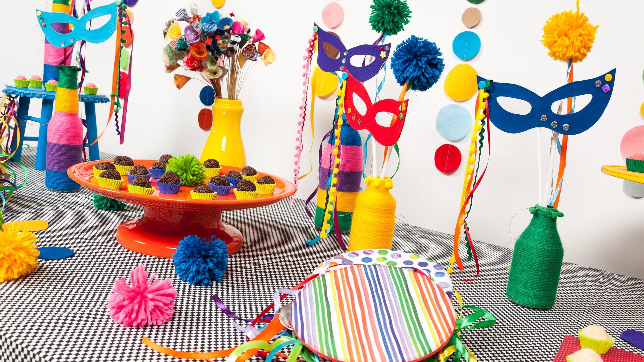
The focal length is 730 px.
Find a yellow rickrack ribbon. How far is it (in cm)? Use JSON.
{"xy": [467, 178], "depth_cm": 103.8}
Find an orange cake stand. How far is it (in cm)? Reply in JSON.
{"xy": [175, 212], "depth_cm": 106.4}
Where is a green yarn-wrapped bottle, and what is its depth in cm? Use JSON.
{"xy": [536, 261], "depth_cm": 97.0}
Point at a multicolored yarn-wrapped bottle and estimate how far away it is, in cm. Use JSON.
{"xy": [63, 133], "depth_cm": 131.7}
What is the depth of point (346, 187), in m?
1.23
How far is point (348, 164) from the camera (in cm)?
122.3
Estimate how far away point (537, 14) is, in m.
1.20
